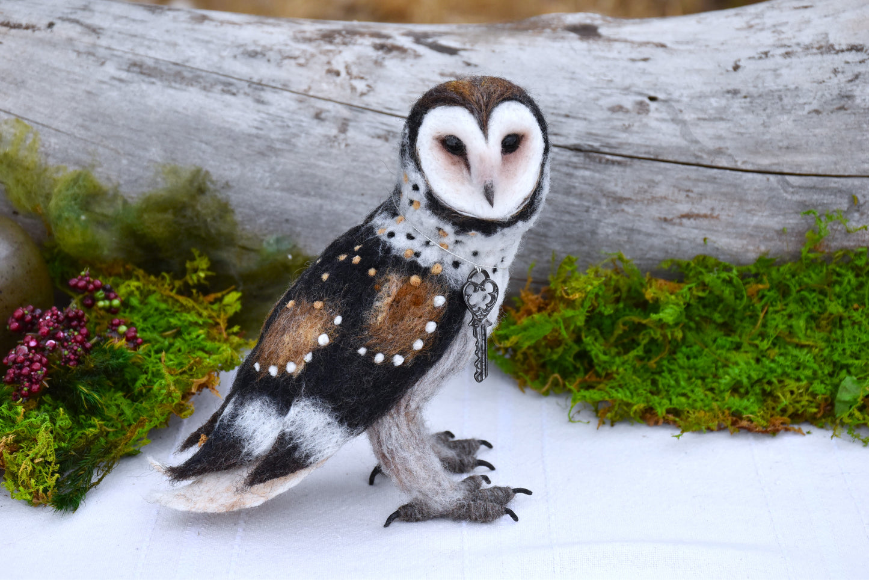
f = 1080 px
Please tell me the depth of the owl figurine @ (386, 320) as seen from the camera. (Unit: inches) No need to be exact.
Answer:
15 in, roughly.
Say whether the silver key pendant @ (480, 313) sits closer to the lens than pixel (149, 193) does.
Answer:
Yep
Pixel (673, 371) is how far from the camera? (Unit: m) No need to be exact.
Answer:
About 0.51 m from the camera.
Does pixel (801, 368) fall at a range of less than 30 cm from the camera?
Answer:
Nope
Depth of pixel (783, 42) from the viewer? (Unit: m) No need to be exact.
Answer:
I'd say 0.54 m.
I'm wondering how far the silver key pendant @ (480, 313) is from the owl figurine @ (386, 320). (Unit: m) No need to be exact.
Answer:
My estimate is 0.04 m.
